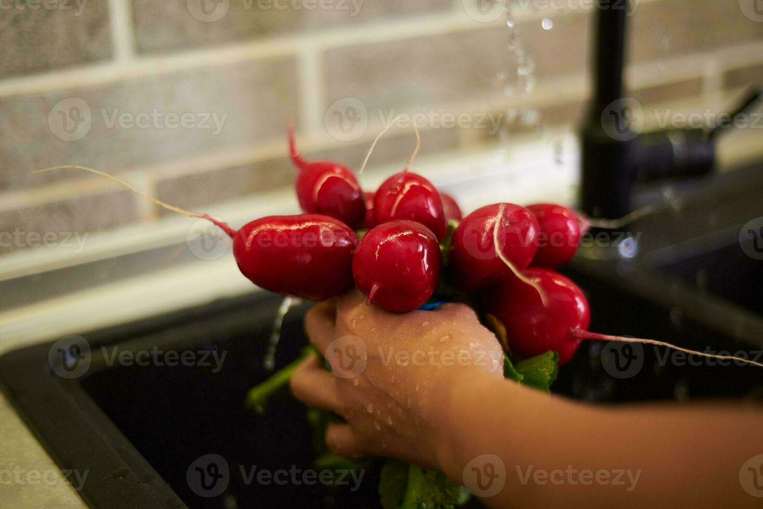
[request] i need the depth for the glossy red radish seen at x=283, y=249
Give it in centimeters. Roughly is fine. Return JSON.
[reply] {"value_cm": 40}
[request] Would you say the thin white root seen at x=509, y=261 or the point at x=21, y=128 is farther from the camera? Return JSON.
[reply] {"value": "point at x=21, y=128"}
[request] Depth reading at the point at x=236, y=183? Give it in centimeters. Roughly is fine. Return JSON.
[reply] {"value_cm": 59}
[request] Checking: how far is the point at x=162, y=103 from my camera right now? Give it in centimeters. Roughly is fine. Return JSON.
[reply] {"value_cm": 55}
